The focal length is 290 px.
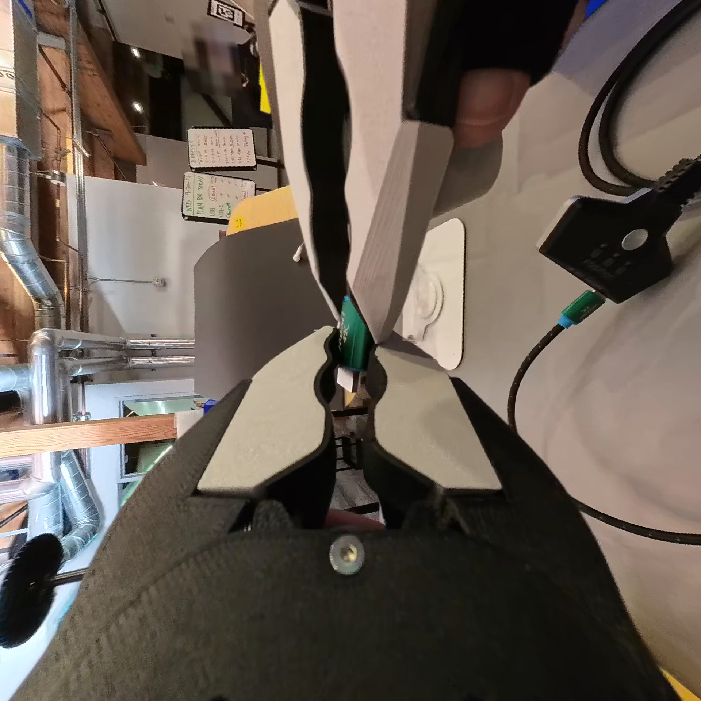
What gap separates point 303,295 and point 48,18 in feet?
20.375

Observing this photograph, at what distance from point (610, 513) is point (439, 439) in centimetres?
30.4

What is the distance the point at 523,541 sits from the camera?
5.4 cm

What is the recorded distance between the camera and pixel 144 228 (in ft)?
13.345

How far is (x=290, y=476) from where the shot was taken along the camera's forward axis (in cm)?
6.5

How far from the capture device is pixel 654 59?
0.731ft

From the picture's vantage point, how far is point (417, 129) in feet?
0.205

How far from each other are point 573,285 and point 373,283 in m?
0.286

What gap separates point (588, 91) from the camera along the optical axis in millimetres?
266

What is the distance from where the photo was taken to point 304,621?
42mm

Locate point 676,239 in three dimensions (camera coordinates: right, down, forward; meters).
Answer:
(0.238, -0.081, 0.215)

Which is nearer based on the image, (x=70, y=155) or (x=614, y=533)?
(x=614, y=533)

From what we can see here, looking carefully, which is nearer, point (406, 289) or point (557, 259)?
point (406, 289)

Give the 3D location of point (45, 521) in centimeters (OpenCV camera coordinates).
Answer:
(-271.2, 152.3, 261.8)

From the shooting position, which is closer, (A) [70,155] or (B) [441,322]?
(B) [441,322]

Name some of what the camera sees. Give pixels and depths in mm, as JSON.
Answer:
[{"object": "switch", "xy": [595, 246], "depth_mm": 203}, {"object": "table", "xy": [569, 379], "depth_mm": 290}]

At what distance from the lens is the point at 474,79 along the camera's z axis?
0.222 feet

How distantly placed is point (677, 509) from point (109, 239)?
532.8 cm
